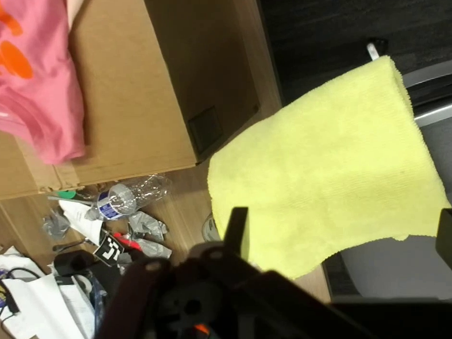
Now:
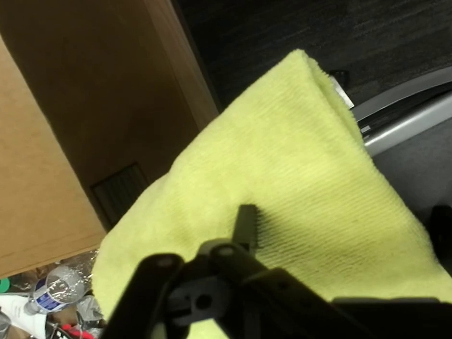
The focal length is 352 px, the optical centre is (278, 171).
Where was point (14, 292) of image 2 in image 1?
[78, 200]
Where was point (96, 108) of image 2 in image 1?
[192, 59]
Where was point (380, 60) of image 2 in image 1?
[421, 34]
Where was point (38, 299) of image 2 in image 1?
[101, 208]
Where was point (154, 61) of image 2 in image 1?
[227, 18]
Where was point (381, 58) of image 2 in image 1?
[423, 31]
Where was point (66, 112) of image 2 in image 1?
[176, 60]
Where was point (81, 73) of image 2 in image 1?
[184, 29]
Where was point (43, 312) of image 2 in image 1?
[102, 219]
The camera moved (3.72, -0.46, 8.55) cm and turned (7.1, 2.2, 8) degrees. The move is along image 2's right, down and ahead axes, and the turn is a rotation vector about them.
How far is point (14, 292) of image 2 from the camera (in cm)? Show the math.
In image 1: (78, 200)
Lens distortion: small
Corrected for the turn = (78, 200) rotated by (-7.1, -2.2, -8) degrees = (64, 276)
Parallax in x = 64 - 14 = 50 px
Pixels from centre = 64 - 278 = -214 px
Depth = (focal length * move right - pixels from centre * move ahead) / parallax = (352 * 3.72 - (-214) * 8.55) / 50 = (1309.44 - (-1829.7)) / 50 = 3139.14 / 50 = 62.8 cm
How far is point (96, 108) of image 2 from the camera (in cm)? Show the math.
In image 1: (192, 59)
Lens distortion: small
Corrected for the turn = (192, 59) rotated by (-7.1, -2.2, -8) degrees = (169, 118)
Parallax in x = 169 - 96 = 73 px
Pixels from centre = 169 - 278 = -109 px
Depth = (focal length * move right - pixels from centre * move ahead) / parallax = (352 * 3.72 - (-109) * 8.55) / 73 = (1309.44 - (-931.95)) / 73 = 2241.39 / 73 = 30.7 cm
